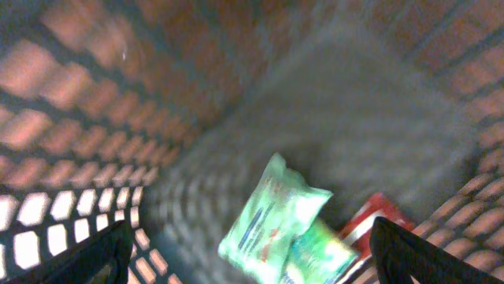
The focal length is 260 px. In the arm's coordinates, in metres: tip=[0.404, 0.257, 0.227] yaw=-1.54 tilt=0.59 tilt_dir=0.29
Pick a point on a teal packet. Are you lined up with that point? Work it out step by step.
Teal packet: pixel (284, 204)
Going straight down, the gripper lands at: (280, 192)
Error right in the image ≈ 0.006 m
Error up in the image ≈ -0.012 m
Image right, in the arm's axes = (cos(yaw), sin(yaw)) = (cos(-1.54), sin(-1.54)) = (0.031, -1.000)
Image up, in the arm's axes = (-sin(yaw), cos(yaw)) = (1.000, 0.031)
Move = error right · image right + error up · image up = 0.006 · (0.031, -1.000) + (-0.012) · (1.000, 0.031) = (-0.012, -0.006) m
Target = tip + move = (0.404, 0.257) + (-0.012, -0.006) = (0.392, 0.251) m
Distance to move = √((-0.012)² + (-0.006)²) = 0.013 m
Lined up (within 0.02 m)? 0.013 < 0.02, so yes
